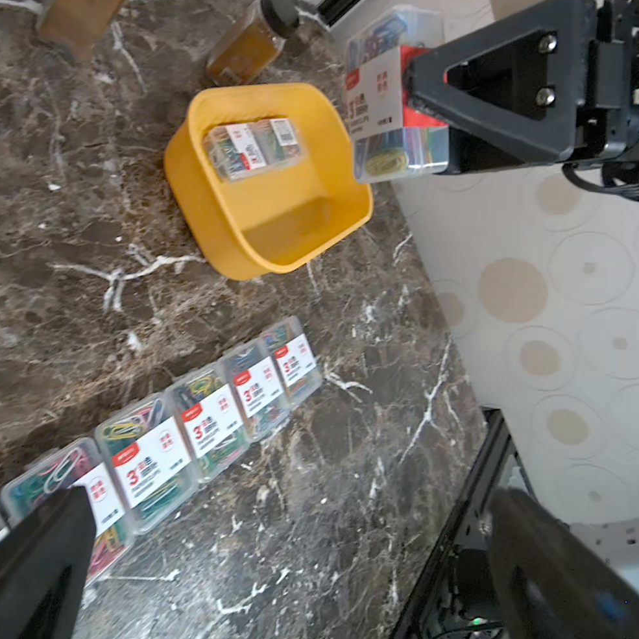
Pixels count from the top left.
**you're the gripper. is the yellow storage box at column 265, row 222 less than 30 centimetres from your fingertips? Reply YES or NO.**
NO

